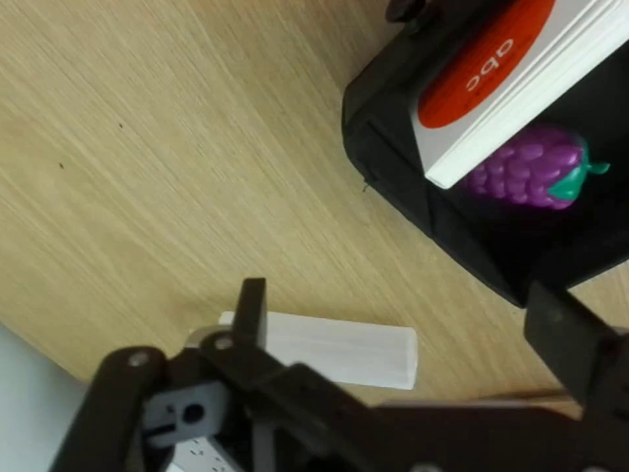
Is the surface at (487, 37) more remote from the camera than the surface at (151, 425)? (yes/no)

yes

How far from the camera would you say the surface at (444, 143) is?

about 0.207 meters

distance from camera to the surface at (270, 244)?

about 0.383 meters

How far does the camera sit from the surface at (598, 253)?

about 0.303 meters

